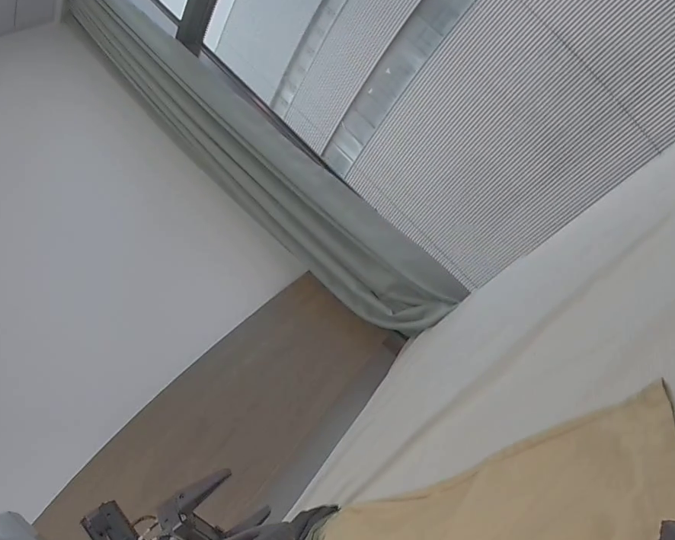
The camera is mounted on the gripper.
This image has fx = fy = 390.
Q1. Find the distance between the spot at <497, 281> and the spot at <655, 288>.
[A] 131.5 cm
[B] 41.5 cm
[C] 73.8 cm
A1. C

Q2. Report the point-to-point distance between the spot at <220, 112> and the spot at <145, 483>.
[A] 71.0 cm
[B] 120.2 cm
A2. B

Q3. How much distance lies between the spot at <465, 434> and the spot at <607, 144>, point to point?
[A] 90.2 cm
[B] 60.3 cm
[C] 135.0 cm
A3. A

